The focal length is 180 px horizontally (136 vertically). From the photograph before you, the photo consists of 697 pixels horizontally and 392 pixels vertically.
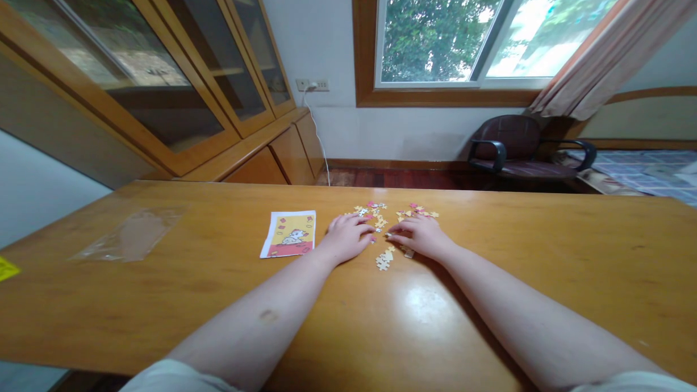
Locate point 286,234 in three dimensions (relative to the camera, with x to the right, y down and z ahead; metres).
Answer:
(-0.146, 0.119, 0.423)

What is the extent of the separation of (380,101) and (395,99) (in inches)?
4.71

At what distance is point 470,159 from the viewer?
4.902ft

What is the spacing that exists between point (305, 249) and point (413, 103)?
1611 mm

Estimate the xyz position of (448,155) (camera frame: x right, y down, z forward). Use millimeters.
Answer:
(980, -532, 1704)

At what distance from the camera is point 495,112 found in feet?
4.58

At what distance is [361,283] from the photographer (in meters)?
0.32

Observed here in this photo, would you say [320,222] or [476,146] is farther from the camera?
[476,146]

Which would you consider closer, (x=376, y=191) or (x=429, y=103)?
(x=376, y=191)

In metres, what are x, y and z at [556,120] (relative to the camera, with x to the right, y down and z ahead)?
(1.655, -0.799, 1.331)

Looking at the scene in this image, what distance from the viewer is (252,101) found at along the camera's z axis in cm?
130.8

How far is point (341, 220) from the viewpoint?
0.41 metres

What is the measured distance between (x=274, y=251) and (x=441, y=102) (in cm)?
171.8

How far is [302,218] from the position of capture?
45.5 centimetres

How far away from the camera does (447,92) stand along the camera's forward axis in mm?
1294

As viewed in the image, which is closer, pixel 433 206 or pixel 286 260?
pixel 286 260

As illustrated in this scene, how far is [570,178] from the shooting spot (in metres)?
1.13

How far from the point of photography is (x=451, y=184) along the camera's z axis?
192.4 centimetres

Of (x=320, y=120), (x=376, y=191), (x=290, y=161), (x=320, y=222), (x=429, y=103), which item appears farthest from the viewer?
(x=320, y=120)

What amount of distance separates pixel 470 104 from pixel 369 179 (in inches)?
44.51

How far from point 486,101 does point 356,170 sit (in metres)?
1.28

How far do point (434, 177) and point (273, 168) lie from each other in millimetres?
1606

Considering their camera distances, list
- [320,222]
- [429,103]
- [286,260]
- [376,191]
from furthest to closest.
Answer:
[429,103], [376,191], [320,222], [286,260]
